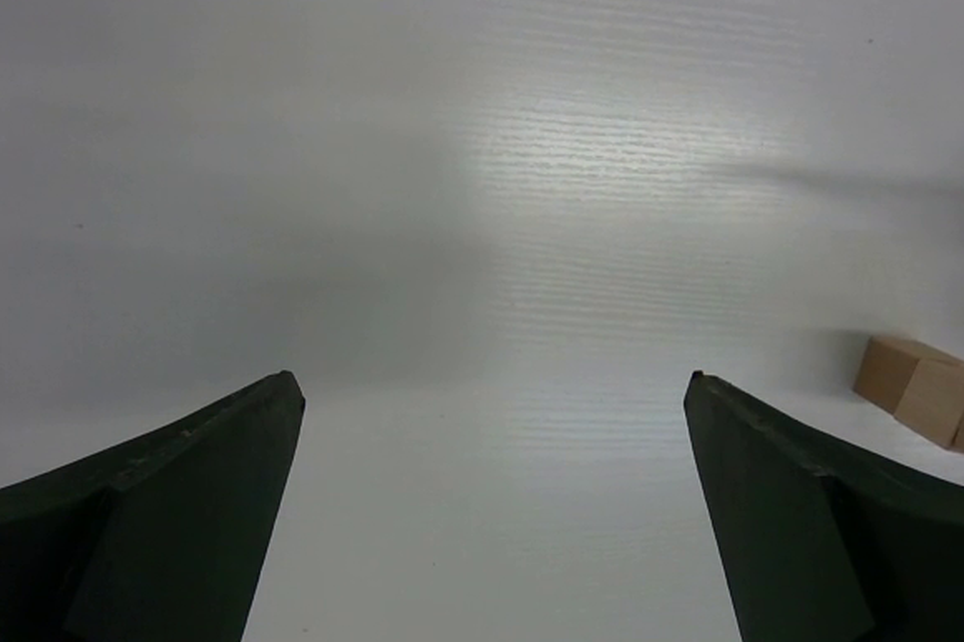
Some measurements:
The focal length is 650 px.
How far does the arm still need to advance before the fingertips are even with the wood block at pixel (938, 390)? (Unit: cm)
=> 6.2 centimetres
side-to-side offset of the wood block at pixel (938, 390) from fingertips
(Unit: cm)
=> 18.1 centimetres to the right
